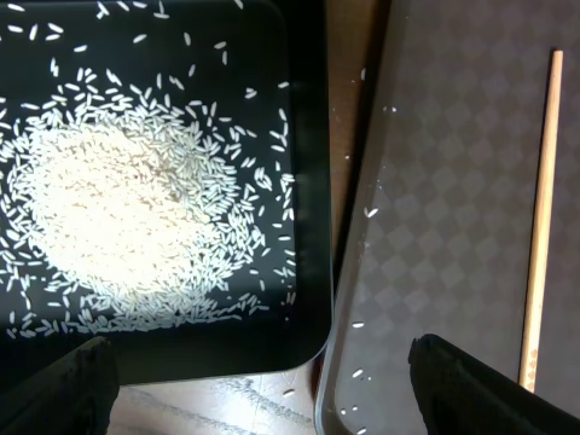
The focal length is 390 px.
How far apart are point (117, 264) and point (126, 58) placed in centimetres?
10.3

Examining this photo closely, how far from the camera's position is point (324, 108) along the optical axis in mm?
176

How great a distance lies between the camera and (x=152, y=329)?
208 millimetres

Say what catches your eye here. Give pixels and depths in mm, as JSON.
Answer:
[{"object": "black tray", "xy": [301, 145], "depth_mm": 202}]

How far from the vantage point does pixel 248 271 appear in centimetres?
21.2

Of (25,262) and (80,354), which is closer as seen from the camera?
(80,354)

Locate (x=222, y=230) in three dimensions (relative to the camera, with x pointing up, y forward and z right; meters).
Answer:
(-0.007, 0.206, -0.036)

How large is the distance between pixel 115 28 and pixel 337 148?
0.125 meters

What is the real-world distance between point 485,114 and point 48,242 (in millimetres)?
241

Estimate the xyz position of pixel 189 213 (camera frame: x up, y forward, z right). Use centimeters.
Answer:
(0.2, 20.1, -5.3)

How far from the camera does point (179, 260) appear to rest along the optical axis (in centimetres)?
20.4

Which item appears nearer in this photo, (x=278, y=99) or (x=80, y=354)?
(x=80, y=354)

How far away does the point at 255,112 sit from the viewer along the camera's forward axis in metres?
0.199

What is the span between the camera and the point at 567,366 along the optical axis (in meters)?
0.254

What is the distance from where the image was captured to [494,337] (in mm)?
243

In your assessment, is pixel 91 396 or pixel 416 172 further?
pixel 416 172

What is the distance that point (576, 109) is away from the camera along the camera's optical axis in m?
0.227

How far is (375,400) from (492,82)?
192mm
